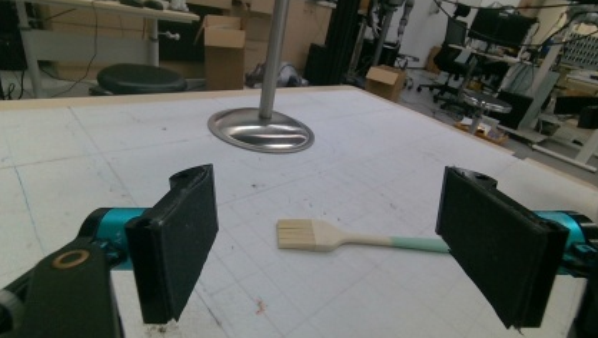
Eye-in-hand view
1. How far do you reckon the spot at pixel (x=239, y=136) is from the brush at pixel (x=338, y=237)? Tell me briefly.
7.4 in or so.
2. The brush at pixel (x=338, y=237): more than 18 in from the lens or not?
no
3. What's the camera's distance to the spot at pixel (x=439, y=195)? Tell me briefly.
Its depth is about 14.6 in.
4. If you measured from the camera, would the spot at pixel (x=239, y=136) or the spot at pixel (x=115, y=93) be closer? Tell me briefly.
The spot at pixel (x=239, y=136) is closest.
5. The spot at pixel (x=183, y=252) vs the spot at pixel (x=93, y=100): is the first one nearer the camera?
yes
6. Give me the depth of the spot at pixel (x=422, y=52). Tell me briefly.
About 156.9 in.
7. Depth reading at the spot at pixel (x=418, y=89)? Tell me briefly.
It's about 151.2 in away.
